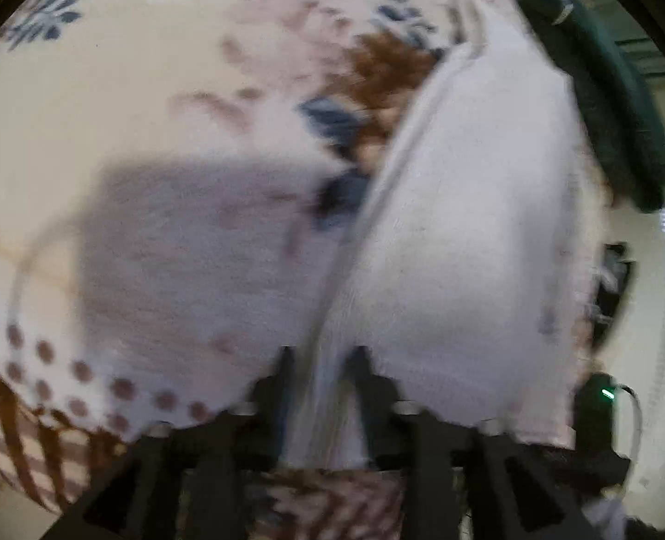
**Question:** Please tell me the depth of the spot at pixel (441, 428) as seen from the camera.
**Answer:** 68 millimeters

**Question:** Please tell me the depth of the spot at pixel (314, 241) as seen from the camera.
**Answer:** 111 millimeters

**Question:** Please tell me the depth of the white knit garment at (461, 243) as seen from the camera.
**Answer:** 142 millimeters

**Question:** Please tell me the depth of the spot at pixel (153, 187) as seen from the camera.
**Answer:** 80 millimeters

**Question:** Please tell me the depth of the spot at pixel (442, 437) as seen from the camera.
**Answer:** 63 millimeters

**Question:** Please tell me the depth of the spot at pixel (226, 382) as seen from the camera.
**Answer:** 95 millimeters

